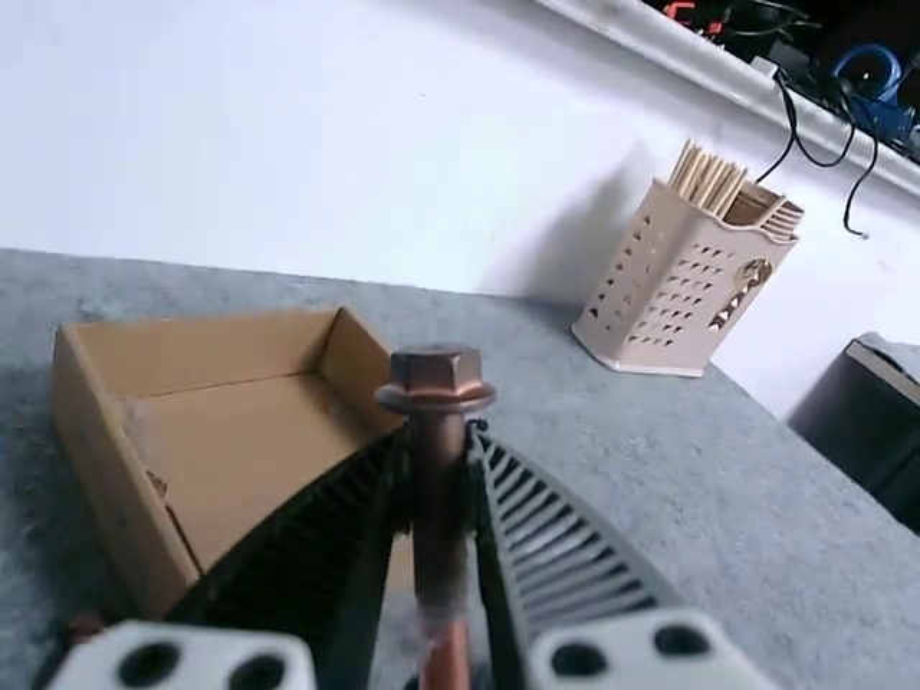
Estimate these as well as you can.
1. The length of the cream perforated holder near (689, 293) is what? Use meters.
0.223 m
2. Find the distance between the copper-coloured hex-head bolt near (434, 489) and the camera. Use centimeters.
12.2 cm
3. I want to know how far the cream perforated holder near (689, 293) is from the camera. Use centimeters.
59.0 cm
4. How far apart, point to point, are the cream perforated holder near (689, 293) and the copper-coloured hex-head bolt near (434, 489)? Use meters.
0.520 m
